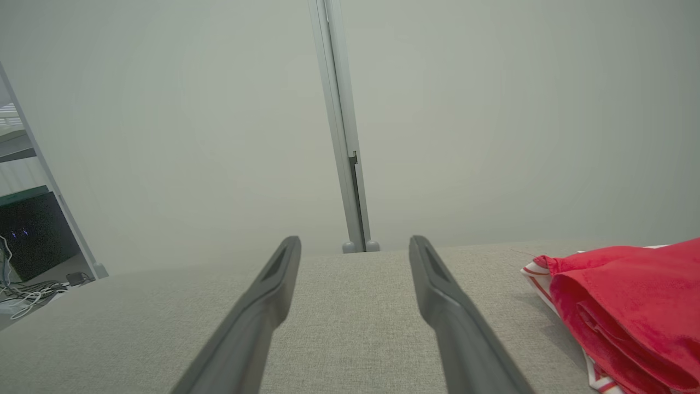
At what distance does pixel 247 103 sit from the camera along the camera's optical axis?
0.696 m

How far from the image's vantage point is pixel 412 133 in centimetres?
65.8

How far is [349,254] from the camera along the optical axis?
46.7cm

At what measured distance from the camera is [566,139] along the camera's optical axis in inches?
23.85

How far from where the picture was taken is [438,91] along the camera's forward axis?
2.030 feet

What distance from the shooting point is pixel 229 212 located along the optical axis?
31.72 inches

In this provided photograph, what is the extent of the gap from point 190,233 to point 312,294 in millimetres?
684

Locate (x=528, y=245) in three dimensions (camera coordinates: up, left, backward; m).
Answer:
(-0.040, -0.271, -0.405)

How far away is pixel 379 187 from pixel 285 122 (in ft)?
0.975

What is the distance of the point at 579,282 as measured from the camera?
210 millimetres

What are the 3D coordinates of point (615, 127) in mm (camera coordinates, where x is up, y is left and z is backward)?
(208, -596, -579)

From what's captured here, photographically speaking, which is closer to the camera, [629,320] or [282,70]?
[629,320]

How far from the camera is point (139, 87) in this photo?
0.718 m

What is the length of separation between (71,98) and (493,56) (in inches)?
45.08

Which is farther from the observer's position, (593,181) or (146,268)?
(146,268)

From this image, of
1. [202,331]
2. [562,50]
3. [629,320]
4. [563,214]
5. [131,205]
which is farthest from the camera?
[131,205]

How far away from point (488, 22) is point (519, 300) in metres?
0.587

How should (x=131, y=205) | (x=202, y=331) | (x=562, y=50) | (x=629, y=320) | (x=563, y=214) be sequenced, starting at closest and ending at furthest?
(x=629, y=320) < (x=202, y=331) < (x=562, y=50) < (x=563, y=214) < (x=131, y=205)

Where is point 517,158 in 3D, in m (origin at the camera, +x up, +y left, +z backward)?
(0.147, -0.400, -0.638)

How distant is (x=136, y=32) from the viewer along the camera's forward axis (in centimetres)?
67.1

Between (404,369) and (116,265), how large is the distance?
1.135 m

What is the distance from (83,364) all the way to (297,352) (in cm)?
26.3
